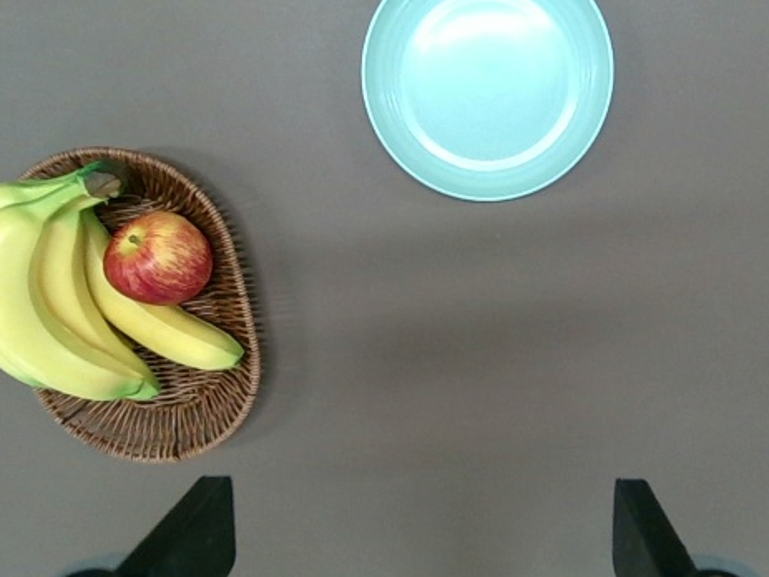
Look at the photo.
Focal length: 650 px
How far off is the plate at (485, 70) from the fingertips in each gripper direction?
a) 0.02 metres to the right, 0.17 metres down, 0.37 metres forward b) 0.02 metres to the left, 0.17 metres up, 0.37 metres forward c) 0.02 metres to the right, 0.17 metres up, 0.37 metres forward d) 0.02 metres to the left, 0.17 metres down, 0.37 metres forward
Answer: c) 0.02 metres to the right, 0.17 metres up, 0.37 metres forward
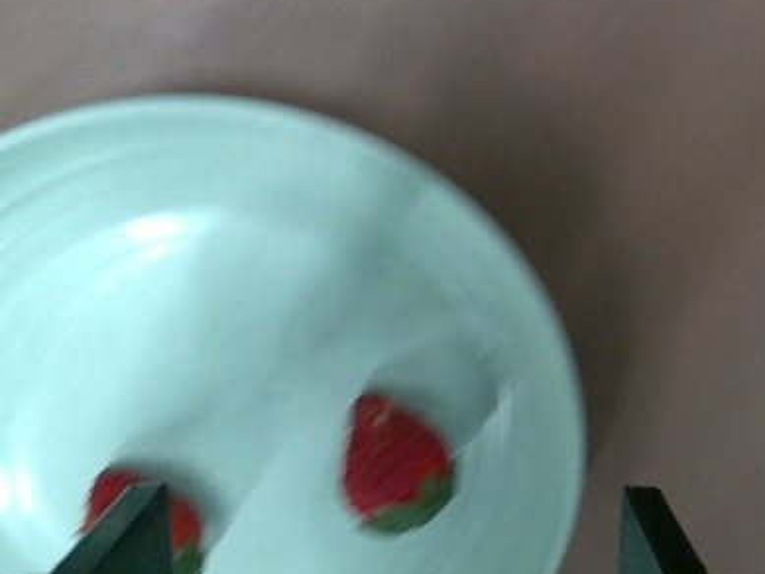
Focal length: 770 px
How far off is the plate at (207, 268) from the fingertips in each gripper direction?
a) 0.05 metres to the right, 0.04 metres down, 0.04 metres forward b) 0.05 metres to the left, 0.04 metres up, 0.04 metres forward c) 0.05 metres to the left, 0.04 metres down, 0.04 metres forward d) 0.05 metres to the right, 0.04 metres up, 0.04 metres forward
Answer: b) 0.05 metres to the left, 0.04 metres up, 0.04 metres forward
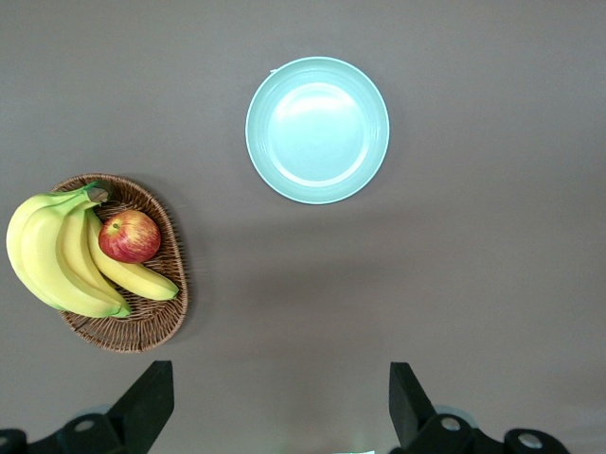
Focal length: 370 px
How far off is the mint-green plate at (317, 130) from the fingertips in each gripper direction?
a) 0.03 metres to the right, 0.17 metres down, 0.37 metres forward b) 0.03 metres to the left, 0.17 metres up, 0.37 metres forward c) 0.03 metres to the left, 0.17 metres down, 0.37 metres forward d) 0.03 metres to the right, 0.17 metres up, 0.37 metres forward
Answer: d) 0.03 metres to the right, 0.17 metres up, 0.37 metres forward
